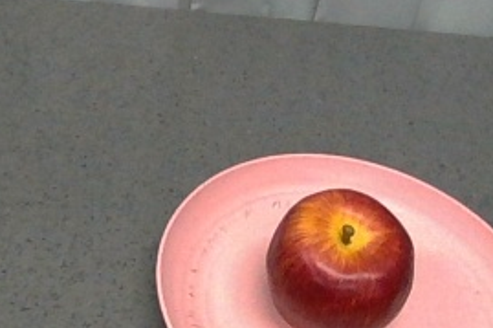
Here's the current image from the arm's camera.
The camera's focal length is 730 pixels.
The width of the apple @ [338, 251] is 76 mm.
